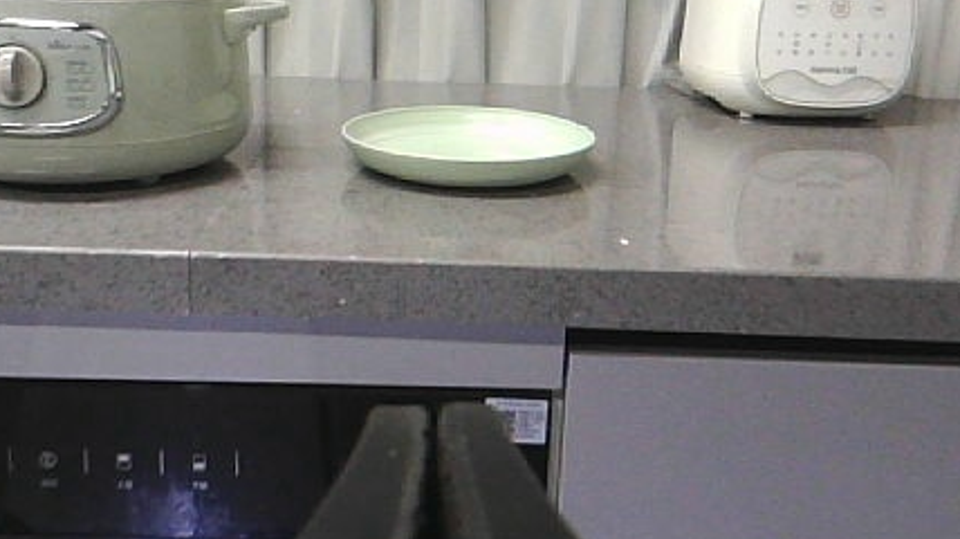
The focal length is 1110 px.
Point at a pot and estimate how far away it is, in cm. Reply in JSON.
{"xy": [30, 86], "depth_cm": 72.5}
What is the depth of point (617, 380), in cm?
68.6
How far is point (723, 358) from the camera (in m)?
0.682
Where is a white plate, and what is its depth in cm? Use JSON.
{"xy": [400, 131], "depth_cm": 93.7}
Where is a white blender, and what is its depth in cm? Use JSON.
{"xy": [799, 25], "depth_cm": 105.4}
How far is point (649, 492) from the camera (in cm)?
70.7
